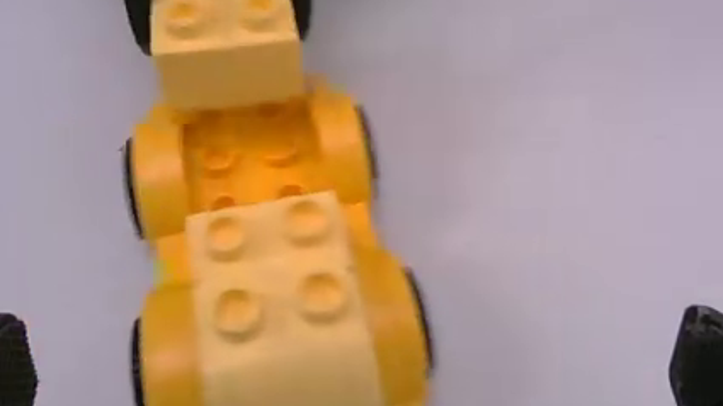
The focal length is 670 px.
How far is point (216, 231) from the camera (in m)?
0.135
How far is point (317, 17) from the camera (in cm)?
23.0
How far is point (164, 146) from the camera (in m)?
0.152
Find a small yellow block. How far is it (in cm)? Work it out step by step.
Pixel: (225, 33)
Opposite edges: (152, 43), (292, 19)
Size in the image = √((292 - 152)² + (43 - 19)²) = 142 px
Actual size ≈ 3.1 cm
Depth = focal length × actual size / size in the image = 670 × 3.1 / 142 = 14.6 cm
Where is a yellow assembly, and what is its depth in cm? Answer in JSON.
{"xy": [281, 338], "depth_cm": 12.3}
